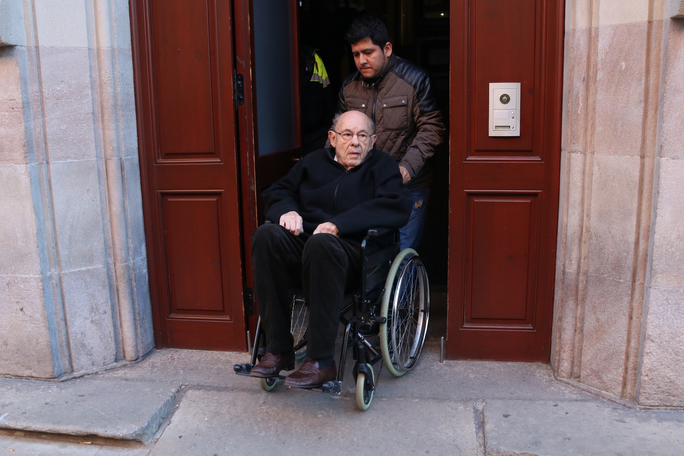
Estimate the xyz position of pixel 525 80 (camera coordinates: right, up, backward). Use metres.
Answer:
(0.98, 0.78, -3.30)

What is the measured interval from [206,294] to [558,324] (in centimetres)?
205

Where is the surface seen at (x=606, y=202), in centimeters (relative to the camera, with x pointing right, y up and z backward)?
(129, 12, -303)

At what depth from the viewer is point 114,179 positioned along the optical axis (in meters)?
3.52

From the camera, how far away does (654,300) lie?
115 inches

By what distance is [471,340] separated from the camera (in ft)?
11.8

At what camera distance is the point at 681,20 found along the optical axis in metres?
2.71

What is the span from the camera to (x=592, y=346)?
318 cm

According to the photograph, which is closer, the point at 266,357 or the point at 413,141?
the point at 266,357

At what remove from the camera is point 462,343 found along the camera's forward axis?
3617 mm

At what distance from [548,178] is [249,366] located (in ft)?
6.09

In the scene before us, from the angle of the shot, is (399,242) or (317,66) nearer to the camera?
(399,242)

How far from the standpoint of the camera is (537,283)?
3.47 m

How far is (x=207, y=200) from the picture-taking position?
12.1 ft

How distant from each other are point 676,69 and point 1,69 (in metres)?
3.27

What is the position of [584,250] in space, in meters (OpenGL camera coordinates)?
(1.23, -0.11, -3.15)

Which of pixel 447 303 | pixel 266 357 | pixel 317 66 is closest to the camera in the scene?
pixel 266 357

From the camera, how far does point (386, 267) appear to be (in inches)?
130

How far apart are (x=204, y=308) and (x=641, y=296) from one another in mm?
2435

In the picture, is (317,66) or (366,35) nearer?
(366,35)

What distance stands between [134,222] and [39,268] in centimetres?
56

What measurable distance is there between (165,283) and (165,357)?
452 mm

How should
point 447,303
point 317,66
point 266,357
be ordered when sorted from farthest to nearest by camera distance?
point 317,66 > point 447,303 > point 266,357
